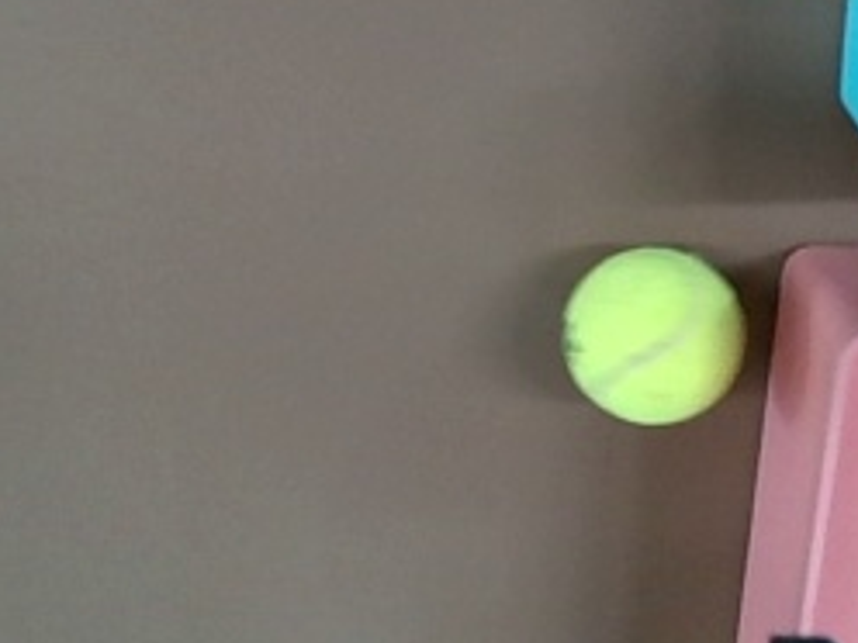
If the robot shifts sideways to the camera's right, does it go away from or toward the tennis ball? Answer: toward
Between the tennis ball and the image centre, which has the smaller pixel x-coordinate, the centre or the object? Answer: the centre
